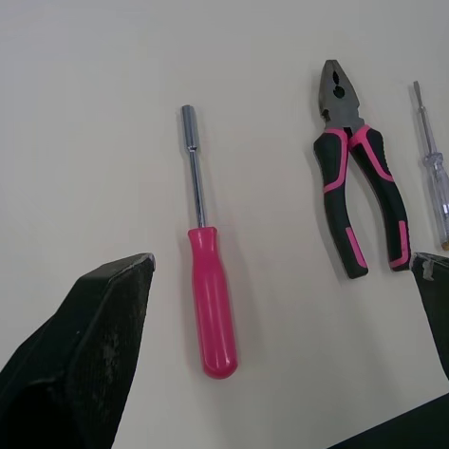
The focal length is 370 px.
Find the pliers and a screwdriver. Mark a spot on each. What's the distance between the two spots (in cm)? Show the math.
Pliers: at (346, 133), depth ≈ 25.7 cm
Screwdriver: at (214, 315), depth ≈ 21.5 cm
Gap in the image plane ≈ 14.5 cm
Depth gap = 25.7 - 21.5 = 4.2 cm
Straight-line distance = sqrt(gap in the image plane^2 + depth gap^2) = sqrt(14.5^2 + 4.2^2) = 15.1 cm
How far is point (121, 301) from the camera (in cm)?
7.6
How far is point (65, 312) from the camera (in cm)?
6.6
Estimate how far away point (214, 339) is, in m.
0.212
